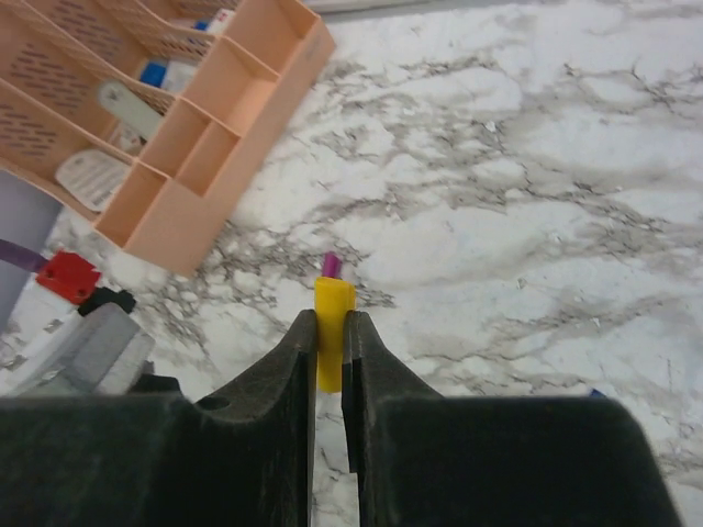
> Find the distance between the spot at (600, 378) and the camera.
29.3 cm
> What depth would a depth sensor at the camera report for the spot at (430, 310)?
35.8 cm
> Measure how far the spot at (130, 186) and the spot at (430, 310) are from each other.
32.8 cm
